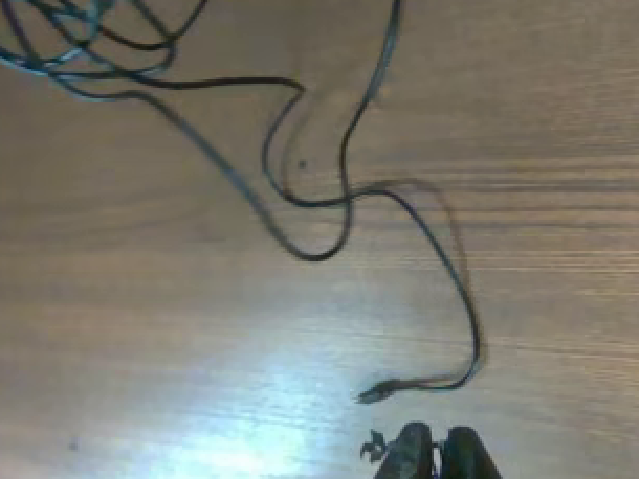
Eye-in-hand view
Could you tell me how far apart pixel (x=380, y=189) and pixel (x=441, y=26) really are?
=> 102 mm
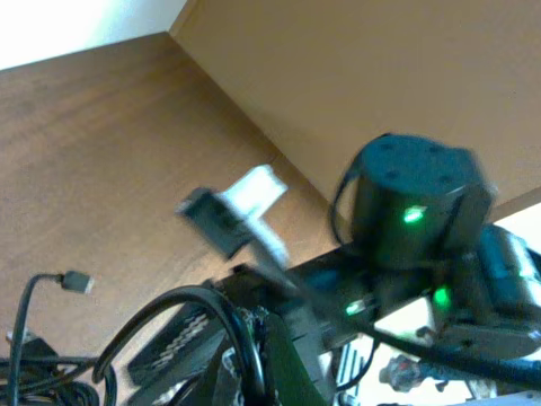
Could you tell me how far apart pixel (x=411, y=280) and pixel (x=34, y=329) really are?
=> 402 mm
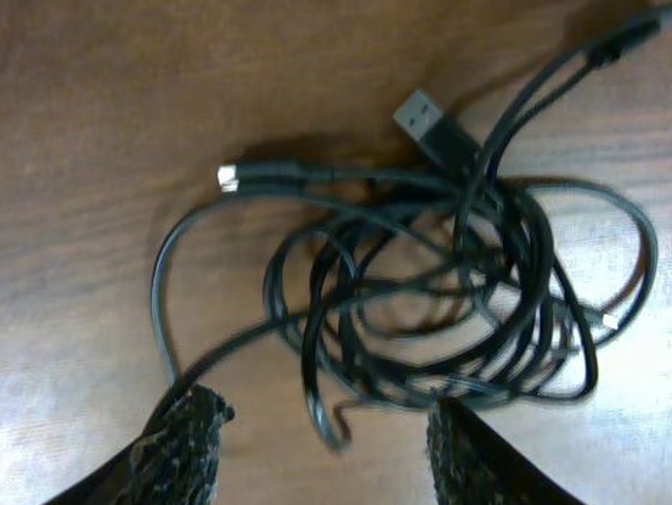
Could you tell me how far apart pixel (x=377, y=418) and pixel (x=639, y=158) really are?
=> 152 mm
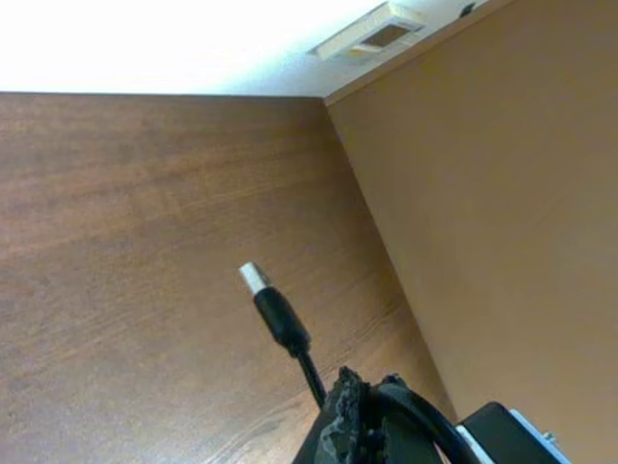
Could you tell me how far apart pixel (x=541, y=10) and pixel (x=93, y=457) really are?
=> 800 mm
